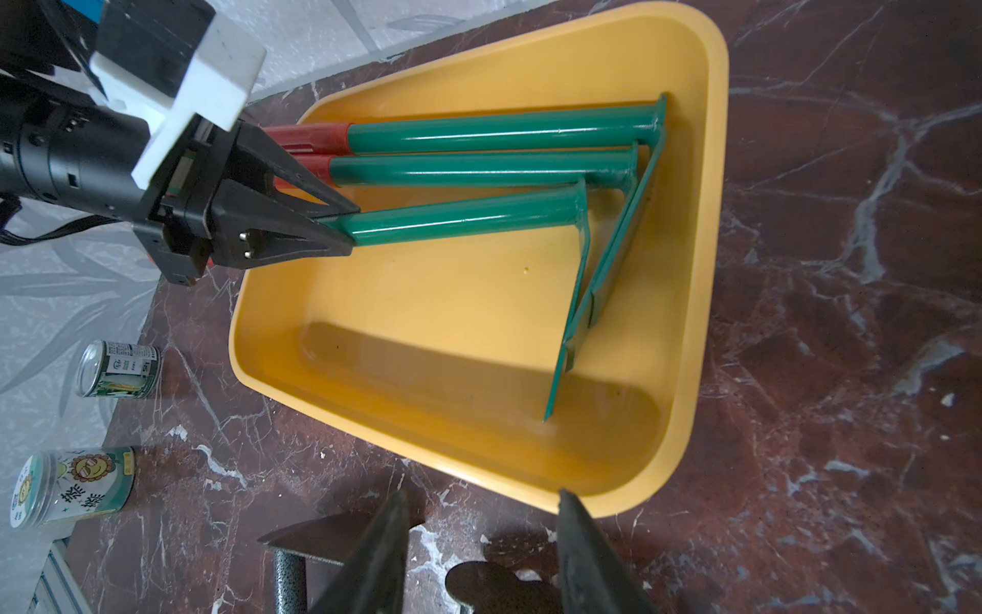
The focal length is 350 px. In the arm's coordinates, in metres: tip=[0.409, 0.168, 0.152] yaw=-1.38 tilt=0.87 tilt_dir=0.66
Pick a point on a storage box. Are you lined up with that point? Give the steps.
Storage box: at (714, 159)
Going straight down, the gripper lands at: (588, 459)
Gap right in the image ≈ 0.079 m
Gap up in the image ≈ 0.122 m
Image right, in the arm's axes = (cos(yaw), sin(yaw)) = (cos(-1.38), sin(-1.38)) = (0.190, -0.982)
Image up, in the arm's axes = (-sin(yaw), cos(yaw)) = (0.982, 0.190)
Move = gap right * image right + gap up * image up = 0.079 * (0.190, -0.982) + 0.122 * (0.982, 0.190) = (0.135, -0.054) m
Target = tip + move = (0.409, 0.168) + (0.135, -0.054) = (0.544, 0.114) m
Distance to move = sqrt(0.135^2 + (-0.054)^2) = 0.145 m
Lined up (within 0.02 m)? 0.145 >= 0.02, so no
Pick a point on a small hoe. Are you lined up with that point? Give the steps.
Small hoe: at (461, 218)
Going straight down, the gripper lands at: (588, 459)
Gap right in the image ≈ -0.058 m
Gap up in the image ≈ 0.139 m
Image right, in the arm's axes = (cos(yaw), sin(yaw)) = (cos(-1.38), sin(-1.38)) = (0.190, -0.982)
Image up, in the arm's axes = (-sin(yaw), cos(yaw)) = (0.982, 0.190)
Move = gap right * image right + gap up * image up = -0.058 * (0.190, -0.982) + 0.139 * (0.982, 0.190) = (0.125, 0.083) m
Target = tip + move = (0.409, 0.168) + (0.125, 0.083) = (0.534, 0.251) m
Distance to move = sqrt(0.125^2 + 0.083^2) = 0.150 m
Lined up (within 0.02 m)? 0.150 >= 0.02, so no
